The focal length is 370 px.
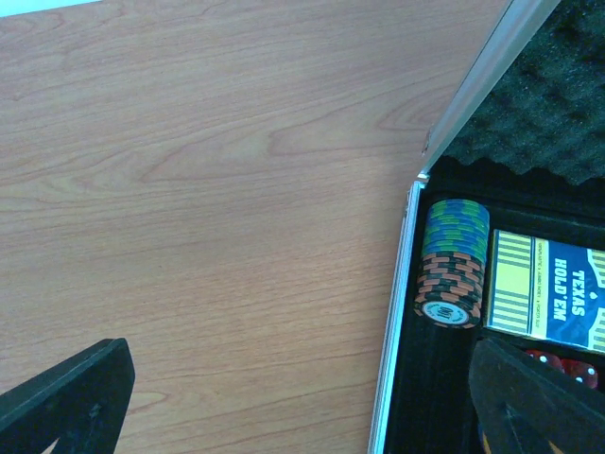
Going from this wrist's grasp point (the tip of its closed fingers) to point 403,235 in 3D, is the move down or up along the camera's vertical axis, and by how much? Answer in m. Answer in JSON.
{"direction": "up", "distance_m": 0.030}

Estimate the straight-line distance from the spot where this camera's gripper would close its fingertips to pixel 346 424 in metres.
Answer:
0.168

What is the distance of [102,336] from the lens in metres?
0.260

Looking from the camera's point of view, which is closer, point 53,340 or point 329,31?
point 53,340

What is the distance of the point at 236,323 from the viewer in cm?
25.8

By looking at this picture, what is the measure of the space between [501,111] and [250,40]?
9.69 inches

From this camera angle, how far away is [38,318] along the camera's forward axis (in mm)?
267

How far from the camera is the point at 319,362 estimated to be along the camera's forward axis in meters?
0.247

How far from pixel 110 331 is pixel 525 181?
0.982 feet

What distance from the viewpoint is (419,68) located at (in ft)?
1.058

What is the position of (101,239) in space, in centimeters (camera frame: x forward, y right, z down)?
(28.5, -15.3, 0.8)

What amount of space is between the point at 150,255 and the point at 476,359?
0.799 ft

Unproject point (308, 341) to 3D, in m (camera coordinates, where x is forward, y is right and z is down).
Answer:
(0.252, 0.007, 0.077)

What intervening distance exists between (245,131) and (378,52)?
0.464 feet

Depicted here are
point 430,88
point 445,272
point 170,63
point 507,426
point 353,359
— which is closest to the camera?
point 507,426

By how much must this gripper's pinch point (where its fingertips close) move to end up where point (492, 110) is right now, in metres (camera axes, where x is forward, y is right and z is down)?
(0.089, 0.097, -0.094)

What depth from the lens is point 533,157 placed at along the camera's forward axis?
0.703ft

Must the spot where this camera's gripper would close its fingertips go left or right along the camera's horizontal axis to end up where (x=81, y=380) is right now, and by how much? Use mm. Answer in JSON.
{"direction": "left", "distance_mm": 45}

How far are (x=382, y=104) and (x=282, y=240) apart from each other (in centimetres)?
14.5

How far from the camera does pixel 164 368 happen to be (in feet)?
0.823

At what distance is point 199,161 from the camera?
303mm

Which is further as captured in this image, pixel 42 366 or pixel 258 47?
pixel 258 47

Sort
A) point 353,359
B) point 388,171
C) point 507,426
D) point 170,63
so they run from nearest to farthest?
point 507,426, point 353,359, point 388,171, point 170,63

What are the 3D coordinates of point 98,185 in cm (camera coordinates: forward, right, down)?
(30.1, -16.4, -3.5)

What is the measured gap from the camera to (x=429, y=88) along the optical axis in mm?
315

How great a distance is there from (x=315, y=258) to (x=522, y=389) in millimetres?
201
